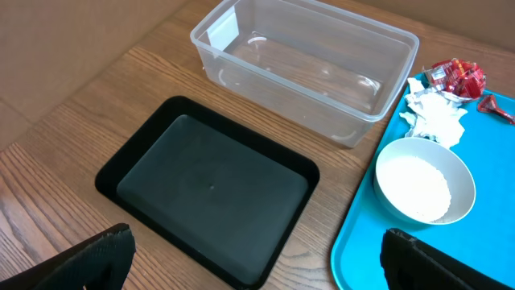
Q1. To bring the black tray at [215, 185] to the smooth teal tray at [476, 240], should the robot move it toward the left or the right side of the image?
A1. Right

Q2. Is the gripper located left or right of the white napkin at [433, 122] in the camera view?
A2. Left

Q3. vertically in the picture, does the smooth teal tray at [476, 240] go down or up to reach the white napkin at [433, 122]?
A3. Up

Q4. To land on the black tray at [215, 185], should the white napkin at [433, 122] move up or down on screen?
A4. Down

